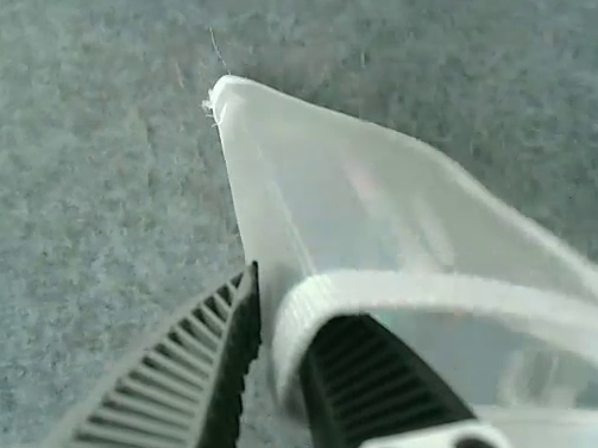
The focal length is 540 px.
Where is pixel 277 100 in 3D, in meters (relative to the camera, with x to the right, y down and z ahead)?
(-0.012, -0.072, 0.314)

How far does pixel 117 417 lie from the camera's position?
0.09 metres

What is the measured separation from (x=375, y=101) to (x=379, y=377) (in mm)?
252

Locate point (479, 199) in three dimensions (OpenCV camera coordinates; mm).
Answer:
(110, -15, 324)

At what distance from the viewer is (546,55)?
0.34 meters

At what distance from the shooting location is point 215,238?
30.6 cm

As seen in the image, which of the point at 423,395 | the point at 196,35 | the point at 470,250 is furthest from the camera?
the point at 196,35

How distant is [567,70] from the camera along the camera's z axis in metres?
0.34

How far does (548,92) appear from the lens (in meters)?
0.34

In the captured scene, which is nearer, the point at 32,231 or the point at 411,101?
the point at 32,231

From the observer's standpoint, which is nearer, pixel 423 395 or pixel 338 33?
pixel 423 395

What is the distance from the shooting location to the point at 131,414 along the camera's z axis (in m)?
0.09

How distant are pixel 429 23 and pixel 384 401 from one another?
297mm

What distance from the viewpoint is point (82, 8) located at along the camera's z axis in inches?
12.26

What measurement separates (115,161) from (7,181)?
0.186 feet

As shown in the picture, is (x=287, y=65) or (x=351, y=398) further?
(x=287, y=65)

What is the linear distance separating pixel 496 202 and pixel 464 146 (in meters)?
0.04

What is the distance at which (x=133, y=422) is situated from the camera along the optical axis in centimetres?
8.5

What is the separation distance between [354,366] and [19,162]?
0.26 m

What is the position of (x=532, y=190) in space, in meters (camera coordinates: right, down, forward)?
(0.145, -0.021, 0.330)

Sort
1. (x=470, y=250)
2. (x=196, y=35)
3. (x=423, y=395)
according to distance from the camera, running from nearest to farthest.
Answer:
1. (x=423, y=395)
2. (x=470, y=250)
3. (x=196, y=35)

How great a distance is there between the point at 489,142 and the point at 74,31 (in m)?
0.25

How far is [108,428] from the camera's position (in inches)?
3.30
